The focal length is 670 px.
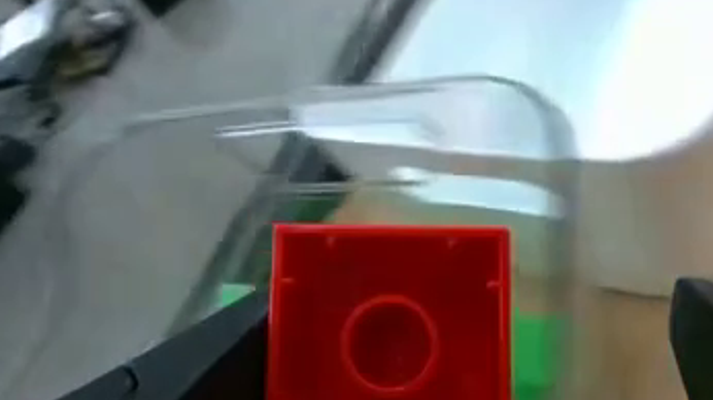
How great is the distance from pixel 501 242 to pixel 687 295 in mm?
36

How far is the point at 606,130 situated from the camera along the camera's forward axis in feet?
0.823

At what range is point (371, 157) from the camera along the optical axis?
0.651 feet

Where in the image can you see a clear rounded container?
(442, 163)

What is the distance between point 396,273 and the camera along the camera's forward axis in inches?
3.32

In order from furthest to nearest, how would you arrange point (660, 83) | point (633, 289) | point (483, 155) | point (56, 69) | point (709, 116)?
point (56, 69), point (660, 83), point (633, 289), point (483, 155), point (709, 116)

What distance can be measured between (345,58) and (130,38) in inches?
50.16

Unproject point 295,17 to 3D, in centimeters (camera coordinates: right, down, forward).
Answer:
(-19.6, -60.8, 224.8)

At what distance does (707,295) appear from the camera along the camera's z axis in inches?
3.65

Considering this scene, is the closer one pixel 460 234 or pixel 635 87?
pixel 460 234

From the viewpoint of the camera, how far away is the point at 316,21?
2169mm

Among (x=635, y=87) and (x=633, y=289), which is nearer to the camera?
(x=633, y=289)

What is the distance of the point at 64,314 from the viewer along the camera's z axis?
73.43 inches

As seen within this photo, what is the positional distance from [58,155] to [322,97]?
99.96 inches

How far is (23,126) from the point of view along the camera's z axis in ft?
9.102

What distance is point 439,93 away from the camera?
16.6cm

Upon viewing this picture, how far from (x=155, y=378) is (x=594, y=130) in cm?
21.8

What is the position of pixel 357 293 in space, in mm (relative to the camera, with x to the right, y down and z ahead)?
(0, 12, 85)
